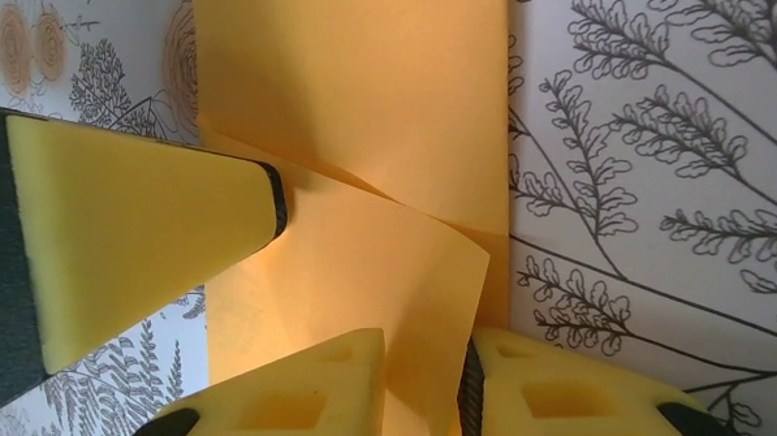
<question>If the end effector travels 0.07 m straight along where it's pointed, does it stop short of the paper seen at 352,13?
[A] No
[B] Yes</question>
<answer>[A] No</answer>
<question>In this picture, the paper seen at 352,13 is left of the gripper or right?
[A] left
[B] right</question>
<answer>[A] left</answer>
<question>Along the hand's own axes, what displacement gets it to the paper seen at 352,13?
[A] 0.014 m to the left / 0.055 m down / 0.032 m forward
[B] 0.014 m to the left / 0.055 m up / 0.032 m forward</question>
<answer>[B] 0.014 m to the left / 0.055 m up / 0.032 m forward</answer>
